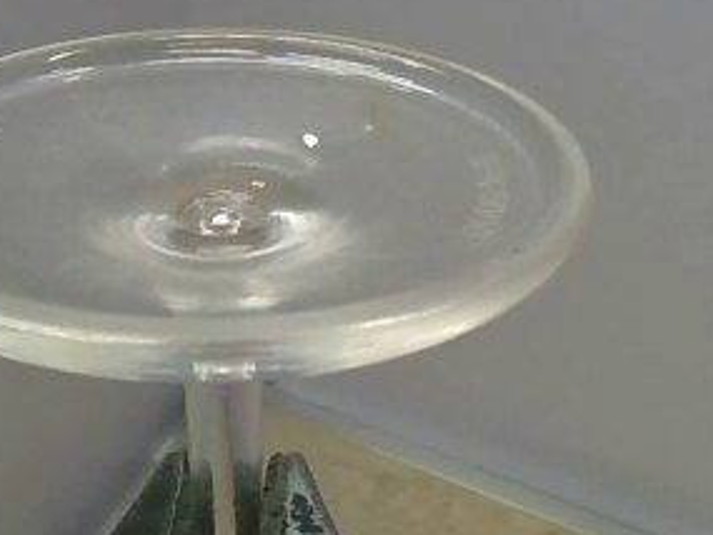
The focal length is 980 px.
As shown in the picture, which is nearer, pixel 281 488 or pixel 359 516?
pixel 281 488

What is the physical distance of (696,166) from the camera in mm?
562

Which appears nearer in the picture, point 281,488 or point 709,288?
point 281,488

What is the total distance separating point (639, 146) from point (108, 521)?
0.479 meters

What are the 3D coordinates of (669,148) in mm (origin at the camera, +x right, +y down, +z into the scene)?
(176, -67, 564)

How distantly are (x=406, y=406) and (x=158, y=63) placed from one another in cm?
63.3

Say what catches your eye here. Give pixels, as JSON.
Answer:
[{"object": "wine glass", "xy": [211, 196]}]

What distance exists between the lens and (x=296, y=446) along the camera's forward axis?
76.4 centimetres

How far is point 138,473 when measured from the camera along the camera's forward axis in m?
0.774

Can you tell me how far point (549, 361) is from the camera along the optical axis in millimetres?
687

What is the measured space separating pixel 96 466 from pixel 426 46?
388 millimetres

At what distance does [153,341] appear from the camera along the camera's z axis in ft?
0.338

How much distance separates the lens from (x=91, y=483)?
71.5 cm

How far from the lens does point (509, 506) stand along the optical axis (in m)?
0.726

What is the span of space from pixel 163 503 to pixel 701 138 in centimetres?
49.5

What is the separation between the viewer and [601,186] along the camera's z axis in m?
0.596

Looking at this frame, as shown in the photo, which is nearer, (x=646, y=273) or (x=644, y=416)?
(x=646, y=273)

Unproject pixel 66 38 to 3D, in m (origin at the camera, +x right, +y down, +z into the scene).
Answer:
(-0.167, -0.131, 0.554)
